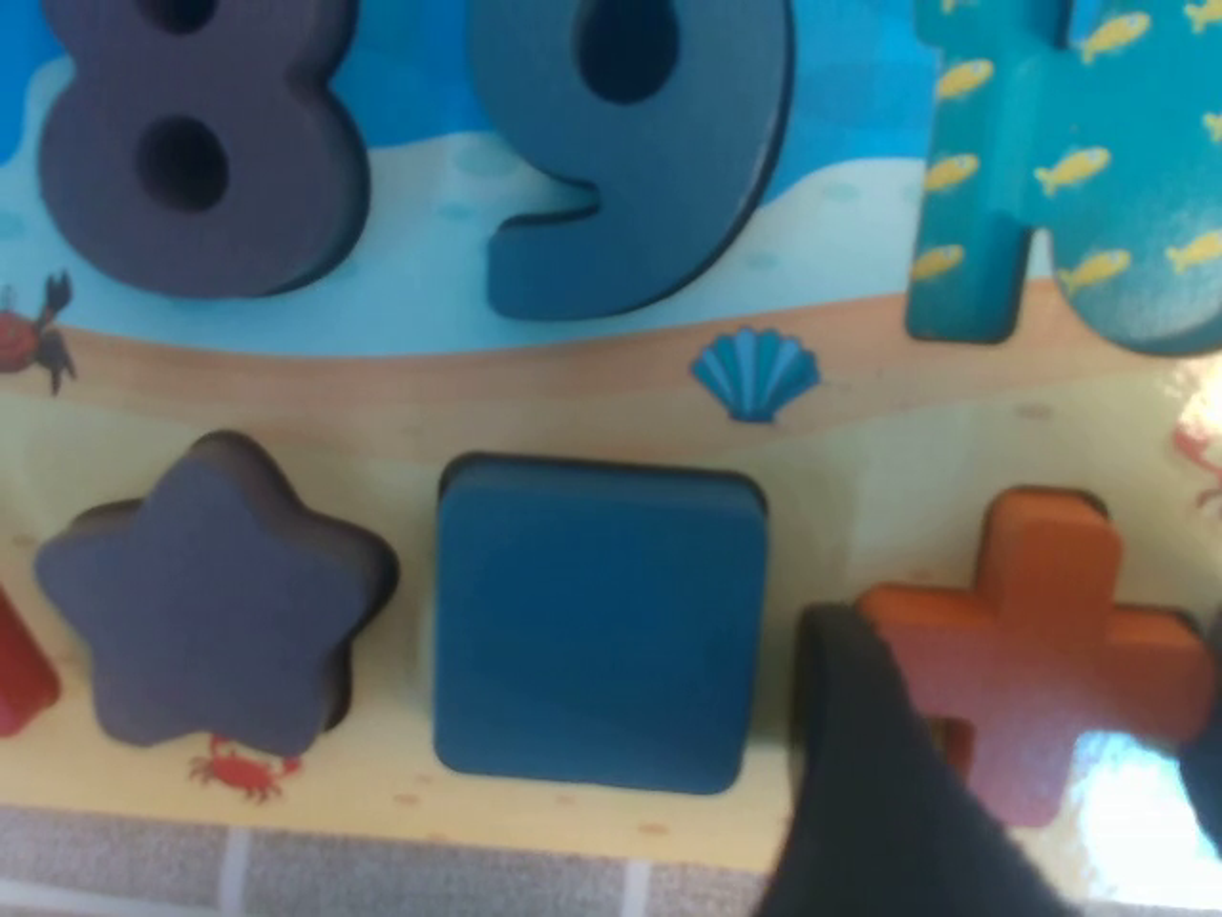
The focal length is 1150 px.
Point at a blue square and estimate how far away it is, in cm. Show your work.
Location: (604, 619)
Edges: (433, 611), (759, 636)
Size in the image = √((759 - 433)² + (636 - 611)²) = 327 px
Real size ≈ 3.3 cm
Depth = focal length · real size / size in the image = 1150 · 3.3 / 327 = 11.6 cm
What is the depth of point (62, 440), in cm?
12.3
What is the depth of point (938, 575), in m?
0.122
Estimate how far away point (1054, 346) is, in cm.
11.4
